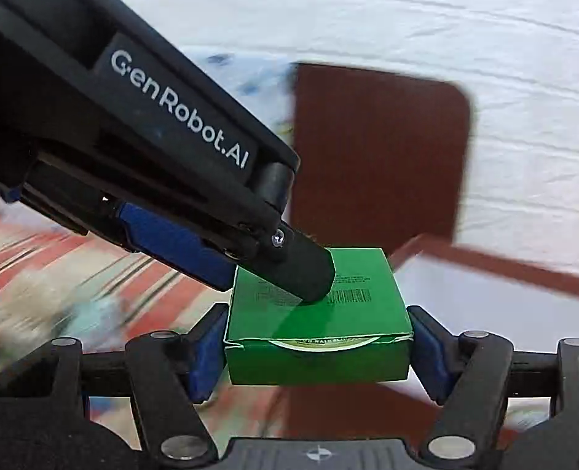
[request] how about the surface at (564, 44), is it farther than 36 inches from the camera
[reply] No.
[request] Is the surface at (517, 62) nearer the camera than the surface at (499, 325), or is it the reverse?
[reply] surface at (499, 325)
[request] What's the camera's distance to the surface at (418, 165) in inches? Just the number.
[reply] 19.5
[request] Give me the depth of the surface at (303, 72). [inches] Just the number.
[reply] 19.3
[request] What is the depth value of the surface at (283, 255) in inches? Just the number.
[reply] 4.8
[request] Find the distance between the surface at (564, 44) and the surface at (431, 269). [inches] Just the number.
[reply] 13.7
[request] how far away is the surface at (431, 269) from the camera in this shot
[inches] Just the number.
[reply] 13.4
